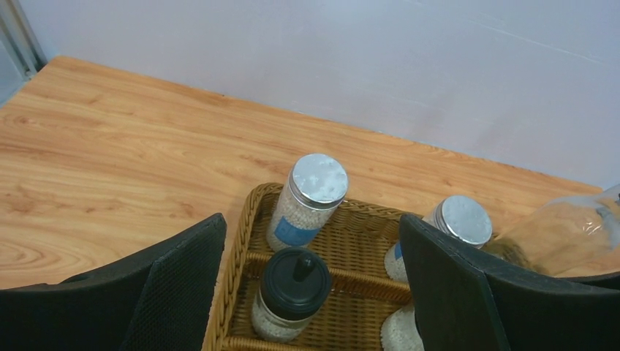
Approach-axis distance from fingertips to the grey-lidded jar at column 315, row 188, please.
1: 6.8 cm
2: 10.0 cm
3: 4.7 cm
-> 2: 10.0 cm
Estimate how much forward motion is left before the fingertips draw even with the black cap at column 295, row 279. I need it in centimeters.
-> 2.8 cm
How far would my fingertips travel in a straight line to get to the basket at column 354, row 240?
1: 18.9 cm
2: 31.2 cm
-> 2: 31.2 cm
how far is the black cap at column 295, row 279 off the gripper centerline, left or right in centimeters?
-> Left: 1.7 cm
